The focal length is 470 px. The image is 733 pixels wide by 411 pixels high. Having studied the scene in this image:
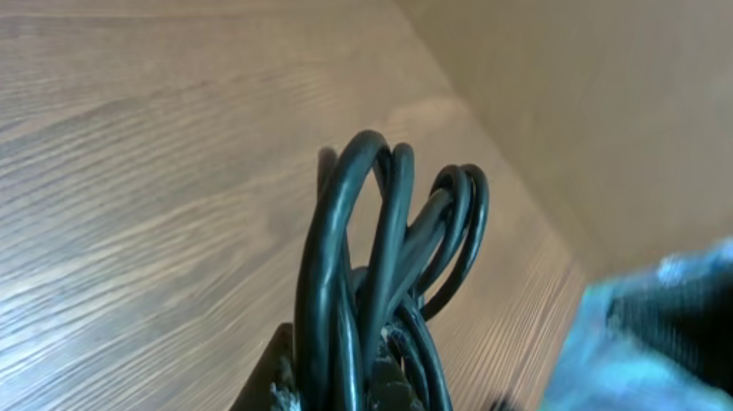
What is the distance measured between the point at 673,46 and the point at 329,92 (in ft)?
1.621

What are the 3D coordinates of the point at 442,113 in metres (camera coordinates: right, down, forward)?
(0.127, -0.157, 0.792)

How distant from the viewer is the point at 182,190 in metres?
0.420

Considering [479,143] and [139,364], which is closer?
[139,364]

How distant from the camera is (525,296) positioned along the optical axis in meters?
0.706

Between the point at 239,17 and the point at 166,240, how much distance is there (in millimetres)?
325

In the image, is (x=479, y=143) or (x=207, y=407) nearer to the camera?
(x=207, y=407)

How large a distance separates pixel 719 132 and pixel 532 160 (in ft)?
0.868

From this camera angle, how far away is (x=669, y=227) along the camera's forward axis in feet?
2.519

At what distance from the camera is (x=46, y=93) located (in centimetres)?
37.6

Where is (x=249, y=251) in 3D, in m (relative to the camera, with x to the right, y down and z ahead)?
(-0.112, 0.044, 0.439)

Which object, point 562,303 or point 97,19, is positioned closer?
point 97,19

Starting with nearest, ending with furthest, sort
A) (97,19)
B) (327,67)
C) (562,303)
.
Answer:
(97,19) < (327,67) < (562,303)

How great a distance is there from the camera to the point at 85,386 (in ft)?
1.019

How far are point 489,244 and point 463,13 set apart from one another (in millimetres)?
409

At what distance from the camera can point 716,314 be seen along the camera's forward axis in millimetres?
225

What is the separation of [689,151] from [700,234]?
135 mm

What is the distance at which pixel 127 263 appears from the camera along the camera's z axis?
0.363 meters

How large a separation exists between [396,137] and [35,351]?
0.500 meters

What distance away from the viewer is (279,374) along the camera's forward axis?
72 mm

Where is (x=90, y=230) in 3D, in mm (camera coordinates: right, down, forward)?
(-218, 20, 354)

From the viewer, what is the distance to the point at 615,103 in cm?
74.0

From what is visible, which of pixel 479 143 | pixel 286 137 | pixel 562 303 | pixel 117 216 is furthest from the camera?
pixel 479 143
